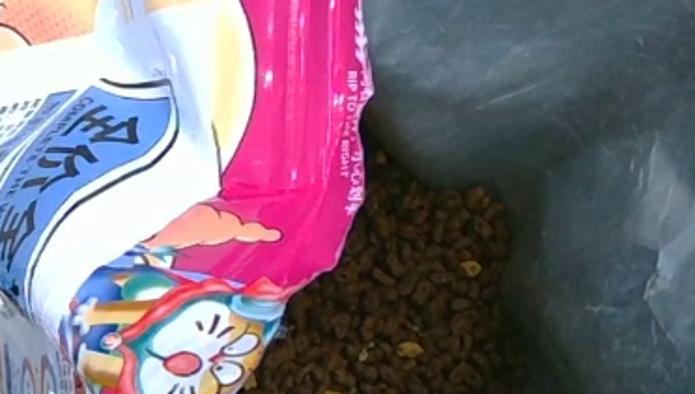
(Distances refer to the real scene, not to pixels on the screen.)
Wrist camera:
The vector from the spot at pixel (x=170, y=30) to the spot at pixel (x=99, y=340) has a length of 6 cm.
Along the camera's viewing axis, the spot at pixel (x=99, y=340) is 11 cm out.
From the viewpoint of this photo, the spot at pixel (x=101, y=135) is 14 cm away.
In camera coordinates, the spot at pixel (x=197, y=45) has a depth of 14 cm.
The spot at pixel (x=86, y=368) is at a depth of 11 cm.
The distance between the lens and the spot at pixel (x=111, y=165) is 14 cm.
Relative to the camera, the spot at pixel (x=576, y=10) sits at a depth of 22 cm.
